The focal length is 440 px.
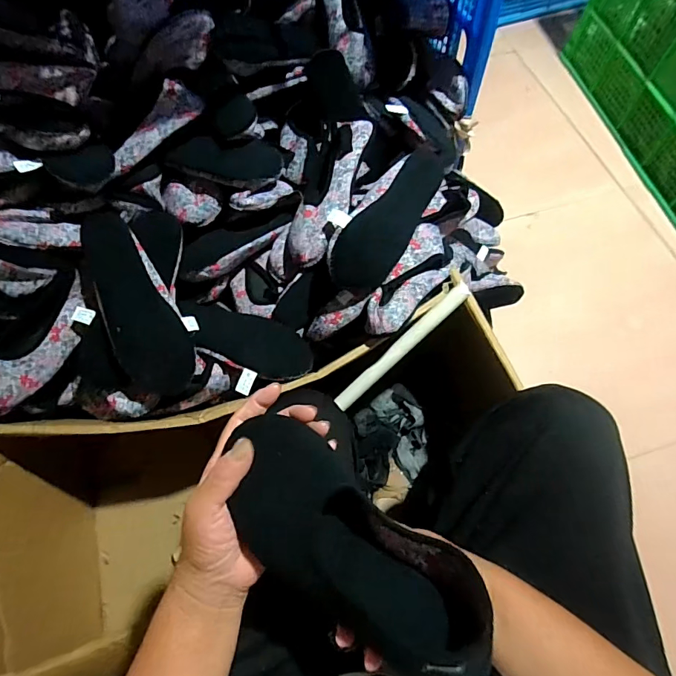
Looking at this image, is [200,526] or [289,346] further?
[289,346]

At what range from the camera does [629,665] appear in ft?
1.11

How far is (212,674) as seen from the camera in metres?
0.31

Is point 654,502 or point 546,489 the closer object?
point 546,489

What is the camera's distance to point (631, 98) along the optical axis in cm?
124.0

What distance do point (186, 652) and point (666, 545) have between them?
141.7 cm

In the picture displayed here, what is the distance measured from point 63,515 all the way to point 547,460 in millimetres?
737

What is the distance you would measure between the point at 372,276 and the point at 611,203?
2.787 ft

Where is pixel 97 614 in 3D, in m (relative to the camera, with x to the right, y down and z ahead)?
(-0.391, 0.450, 0.713)

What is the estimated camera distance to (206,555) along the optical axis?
1.013 feet

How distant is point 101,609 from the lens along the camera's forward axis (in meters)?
0.72

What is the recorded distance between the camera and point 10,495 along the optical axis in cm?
62.3

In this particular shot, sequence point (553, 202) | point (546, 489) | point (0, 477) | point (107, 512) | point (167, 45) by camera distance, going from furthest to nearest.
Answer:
1. point (553, 202)
2. point (107, 512)
3. point (167, 45)
4. point (0, 477)
5. point (546, 489)

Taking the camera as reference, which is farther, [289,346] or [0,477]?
[289,346]

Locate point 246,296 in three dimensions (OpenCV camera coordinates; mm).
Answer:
(-149, -67, 713)

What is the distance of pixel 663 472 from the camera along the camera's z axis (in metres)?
1.21

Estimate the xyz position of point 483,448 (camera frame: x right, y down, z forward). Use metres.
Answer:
(0.162, 0.123, 0.489)

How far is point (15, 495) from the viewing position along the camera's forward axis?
2.072 ft

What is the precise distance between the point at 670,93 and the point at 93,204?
4.528ft

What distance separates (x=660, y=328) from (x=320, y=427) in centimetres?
101.5

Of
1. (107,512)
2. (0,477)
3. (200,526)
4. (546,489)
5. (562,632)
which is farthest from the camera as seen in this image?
(107,512)

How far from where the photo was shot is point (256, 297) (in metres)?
0.70

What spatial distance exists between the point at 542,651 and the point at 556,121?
1444 millimetres
